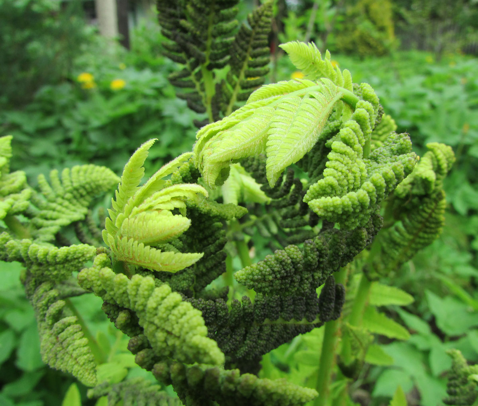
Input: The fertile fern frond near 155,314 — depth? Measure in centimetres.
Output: The fertile fern frond near 155,314 sits about 14.7 centimetres away.
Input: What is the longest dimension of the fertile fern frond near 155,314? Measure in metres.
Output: Estimated 0.050 metres.
